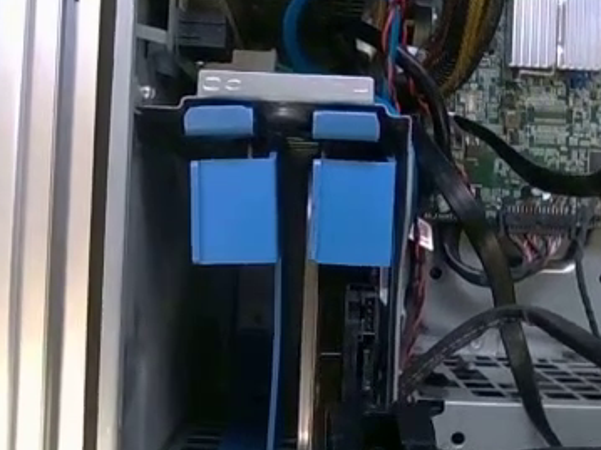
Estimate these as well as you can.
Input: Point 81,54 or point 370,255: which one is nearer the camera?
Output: Point 370,255
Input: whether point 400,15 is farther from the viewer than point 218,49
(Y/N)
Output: Y
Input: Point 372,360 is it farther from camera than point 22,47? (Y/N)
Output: N
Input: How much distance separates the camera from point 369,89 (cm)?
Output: 16.6 cm
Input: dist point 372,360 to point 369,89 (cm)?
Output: 7.0 cm
